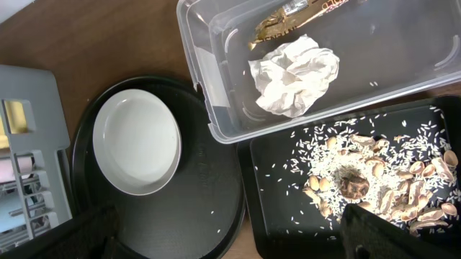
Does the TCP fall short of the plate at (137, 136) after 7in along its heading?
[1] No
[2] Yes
[2] Yes

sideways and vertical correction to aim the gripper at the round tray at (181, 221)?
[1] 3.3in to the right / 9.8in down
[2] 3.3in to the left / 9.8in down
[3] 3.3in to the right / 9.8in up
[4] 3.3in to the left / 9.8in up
[2] 3.3in to the left / 9.8in down

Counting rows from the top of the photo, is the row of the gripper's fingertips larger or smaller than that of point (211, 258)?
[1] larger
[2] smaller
[2] smaller

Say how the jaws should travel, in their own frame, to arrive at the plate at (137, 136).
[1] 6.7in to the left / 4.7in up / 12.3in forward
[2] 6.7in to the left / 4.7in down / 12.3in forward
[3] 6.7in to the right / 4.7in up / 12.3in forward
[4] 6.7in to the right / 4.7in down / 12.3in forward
[2] 6.7in to the left / 4.7in down / 12.3in forward

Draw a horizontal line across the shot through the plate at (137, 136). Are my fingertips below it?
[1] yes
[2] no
[1] yes

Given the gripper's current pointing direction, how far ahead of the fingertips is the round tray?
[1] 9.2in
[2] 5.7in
[1] 9.2in

